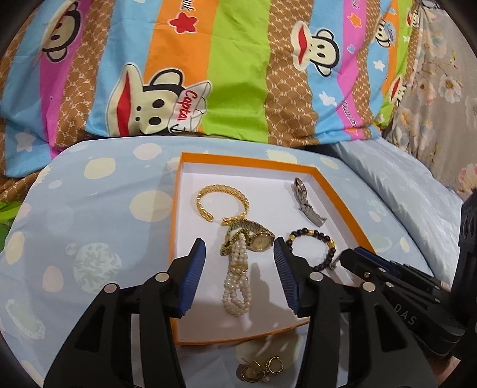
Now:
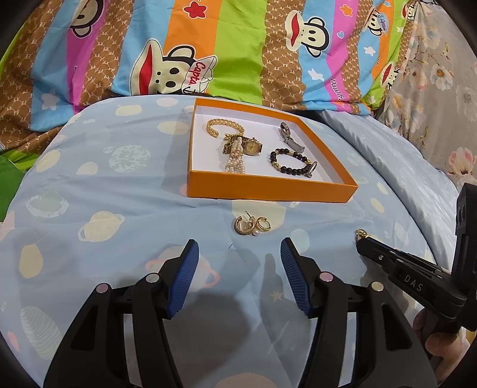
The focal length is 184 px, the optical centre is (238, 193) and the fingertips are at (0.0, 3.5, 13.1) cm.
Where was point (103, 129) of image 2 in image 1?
[66, 207]
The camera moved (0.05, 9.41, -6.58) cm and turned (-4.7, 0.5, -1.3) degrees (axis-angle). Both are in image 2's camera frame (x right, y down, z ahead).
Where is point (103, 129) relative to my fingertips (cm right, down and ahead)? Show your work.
Match in image 1: (66, 207)
Lens distortion: too large to triangulate
Estimated depth: about 21.0 cm
Right of the camera: about -20.4 cm
Down from the camera: about -9.8 cm
Offset = (right, down, depth) - fingertips = (-20.4, -9.8, 21.0) - (0.0, 3.5, 13.1) = (-20.4, -13.3, 7.9) cm
Would the fingertips close on that exact spot? no
